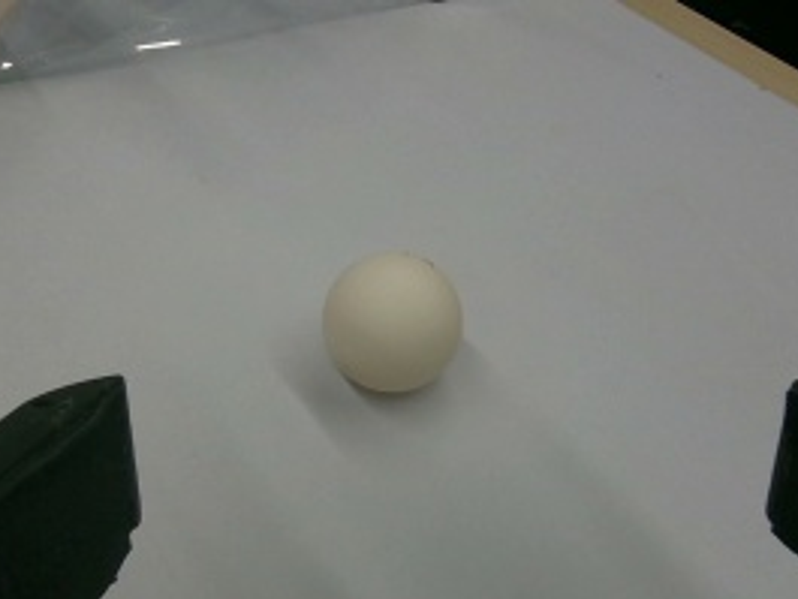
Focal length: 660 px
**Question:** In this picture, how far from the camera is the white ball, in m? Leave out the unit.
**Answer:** 0.170

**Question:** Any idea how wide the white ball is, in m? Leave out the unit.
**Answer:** 0.038

